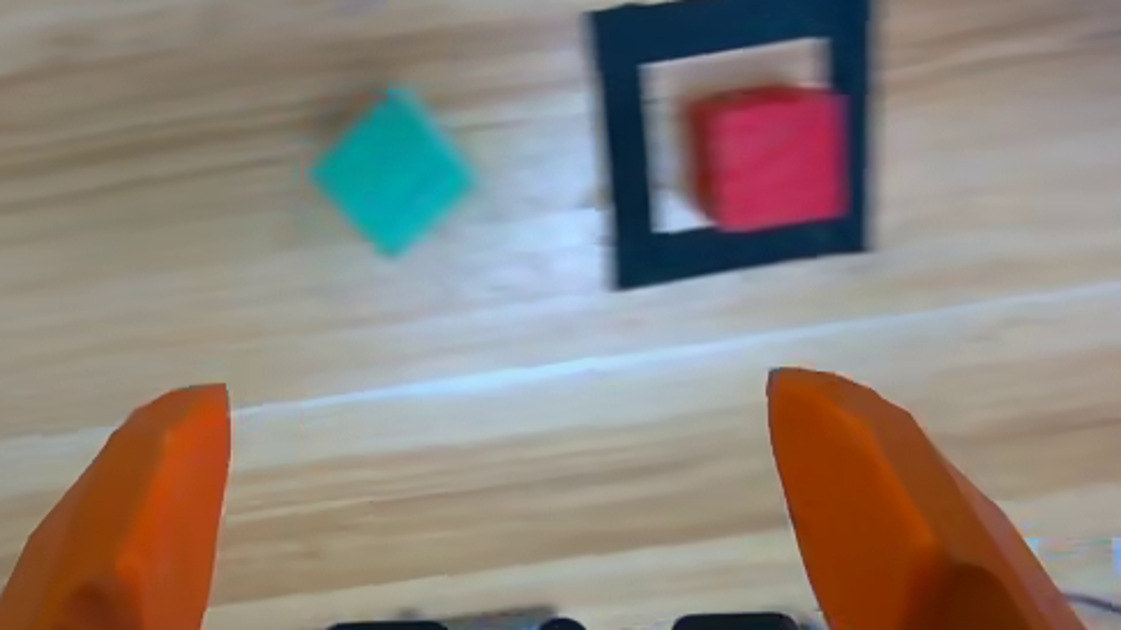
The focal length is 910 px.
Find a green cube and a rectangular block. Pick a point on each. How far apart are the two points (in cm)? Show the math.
Green cube: at (393, 169), depth ≈ 29.6 cm
Rectangular block: at (776, 160), depth ≈ 29.6 cm
Difference in the image plane ≈ 12.5 cm
Depth difference = 29.6 - 29.6 = 0.0 cm
Total distance = sqrt(difference in the image plane^2 + depth difference^2) = sqrt(12.5^2 + 0.0^2) = 12.5 cm
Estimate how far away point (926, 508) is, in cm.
9.6
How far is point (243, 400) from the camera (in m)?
0.369
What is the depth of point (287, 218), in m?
0.342
